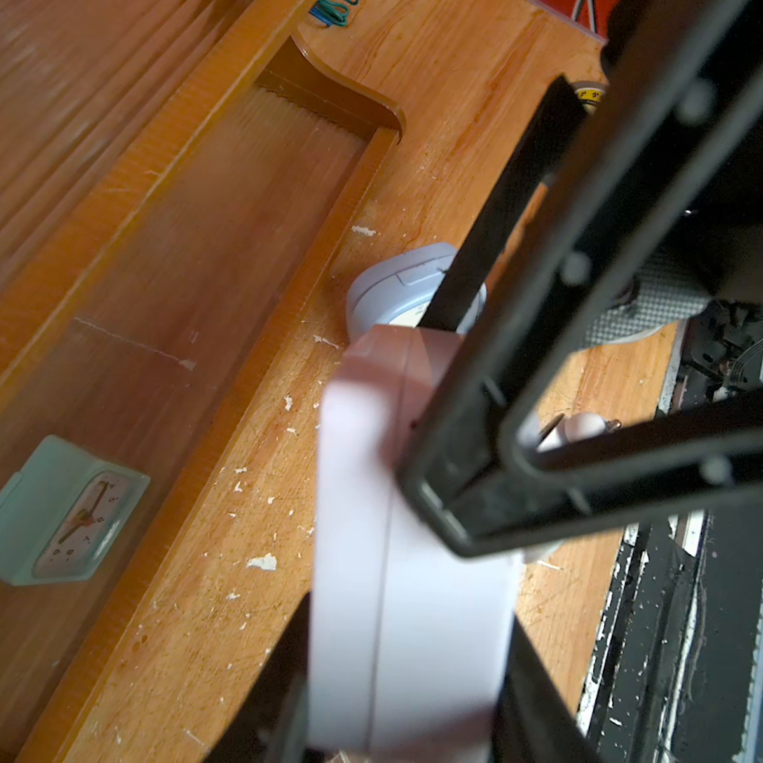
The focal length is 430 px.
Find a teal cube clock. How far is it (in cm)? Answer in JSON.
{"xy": [58, 512], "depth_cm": 20.1}
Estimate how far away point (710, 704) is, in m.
0.298
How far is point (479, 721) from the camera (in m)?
0.070
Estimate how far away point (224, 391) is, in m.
0.307
